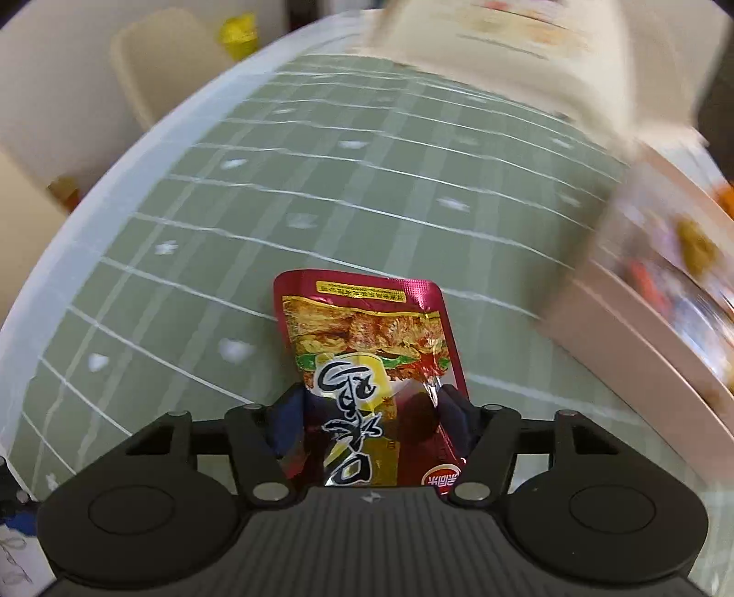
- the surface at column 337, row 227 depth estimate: 21.0 centimeters.
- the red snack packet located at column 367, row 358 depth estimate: 12.6 centimeters.
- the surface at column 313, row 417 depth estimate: 11.5 centimeters.
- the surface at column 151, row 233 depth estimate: 21.2 centimeters.
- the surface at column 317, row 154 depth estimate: 24.7 centimeters.
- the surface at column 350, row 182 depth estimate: 23.0 centimeters.
